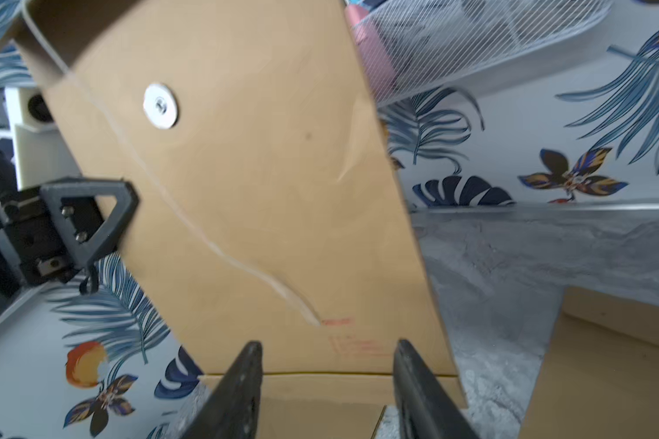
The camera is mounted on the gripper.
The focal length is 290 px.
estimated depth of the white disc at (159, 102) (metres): 0.176
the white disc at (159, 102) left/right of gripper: left
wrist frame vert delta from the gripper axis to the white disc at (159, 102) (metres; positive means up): 0.053
